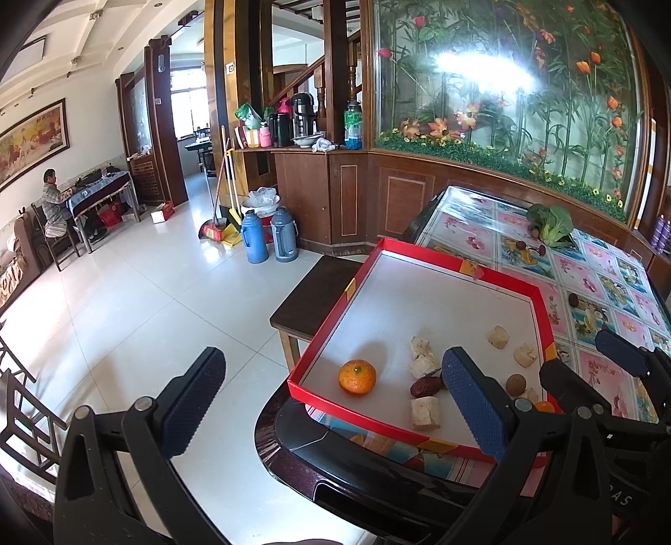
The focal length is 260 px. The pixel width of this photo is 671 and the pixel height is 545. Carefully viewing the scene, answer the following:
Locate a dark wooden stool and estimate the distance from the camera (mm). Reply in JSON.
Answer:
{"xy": [315, 294], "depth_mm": 749}

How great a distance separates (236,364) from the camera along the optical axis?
3.583ft

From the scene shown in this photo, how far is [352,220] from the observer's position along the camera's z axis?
1.662 meters

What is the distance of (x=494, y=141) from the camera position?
1.074 m

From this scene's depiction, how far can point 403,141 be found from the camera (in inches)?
51.93

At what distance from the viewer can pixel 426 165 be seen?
1.275 metres

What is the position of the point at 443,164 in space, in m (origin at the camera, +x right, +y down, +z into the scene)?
(0.599, -0.608, 1.222)

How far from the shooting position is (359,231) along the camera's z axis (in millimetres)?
1715

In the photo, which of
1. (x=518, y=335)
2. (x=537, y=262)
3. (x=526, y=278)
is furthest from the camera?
(x=537, y=262)

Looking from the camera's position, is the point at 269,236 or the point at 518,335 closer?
the point at 518,335

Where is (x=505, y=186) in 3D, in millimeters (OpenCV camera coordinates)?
(922, -481, 1090)

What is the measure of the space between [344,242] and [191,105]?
430.5 centimetres

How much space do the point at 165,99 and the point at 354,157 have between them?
2.811 meters

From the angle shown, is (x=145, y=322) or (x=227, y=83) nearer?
(x=145, y=322)

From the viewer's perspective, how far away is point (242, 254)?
1856 mm

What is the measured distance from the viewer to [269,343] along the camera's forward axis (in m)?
1.199

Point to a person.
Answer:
[53,201]

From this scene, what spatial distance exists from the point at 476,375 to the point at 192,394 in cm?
10.1

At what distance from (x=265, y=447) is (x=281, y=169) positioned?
1.658 metres
